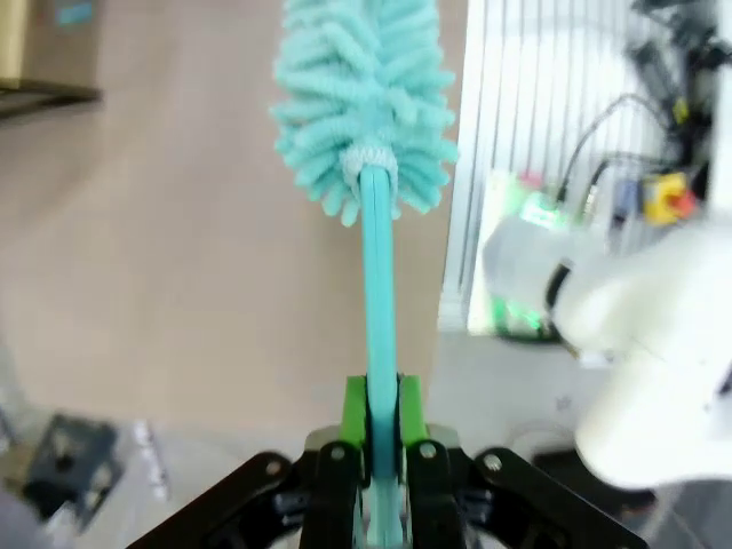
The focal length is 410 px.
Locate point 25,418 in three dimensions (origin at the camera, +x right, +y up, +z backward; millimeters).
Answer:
(-1672, -657, -1407)

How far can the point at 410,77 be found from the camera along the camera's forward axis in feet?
0.44

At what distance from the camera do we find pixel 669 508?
7.409 feet

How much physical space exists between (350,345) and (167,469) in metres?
1.57

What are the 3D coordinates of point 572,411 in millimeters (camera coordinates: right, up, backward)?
(904, -588, -1672)

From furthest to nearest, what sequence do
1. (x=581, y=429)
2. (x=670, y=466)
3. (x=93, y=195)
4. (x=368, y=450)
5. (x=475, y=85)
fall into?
(x=475, y=85), (x=93, y=195), (x=581, y=429), (x=670, y=466), (x=368, y=450)

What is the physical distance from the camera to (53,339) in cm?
43.0

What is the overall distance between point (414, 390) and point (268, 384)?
39.3 centimetres

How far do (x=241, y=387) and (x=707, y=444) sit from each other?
1.652 ft

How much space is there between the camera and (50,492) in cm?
106.0

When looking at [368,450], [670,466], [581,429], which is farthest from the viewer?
[581,429]

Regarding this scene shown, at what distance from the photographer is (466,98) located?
54.3 cm

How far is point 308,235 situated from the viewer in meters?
0.44

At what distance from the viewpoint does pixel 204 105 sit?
1.242 ft

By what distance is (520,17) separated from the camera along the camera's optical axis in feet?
1.67

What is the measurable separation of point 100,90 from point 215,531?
46.5cm

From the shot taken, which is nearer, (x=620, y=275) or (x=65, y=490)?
(x=620, y=275)

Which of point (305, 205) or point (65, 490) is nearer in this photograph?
point (305, 205)

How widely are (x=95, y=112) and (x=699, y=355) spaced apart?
24.67 inches

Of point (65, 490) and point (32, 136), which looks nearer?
point (32, 136)

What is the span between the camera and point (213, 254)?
0.43m

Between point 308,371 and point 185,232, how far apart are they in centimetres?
21.6

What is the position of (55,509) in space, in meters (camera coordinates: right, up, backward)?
(-1.149, -0.825, -1.008)
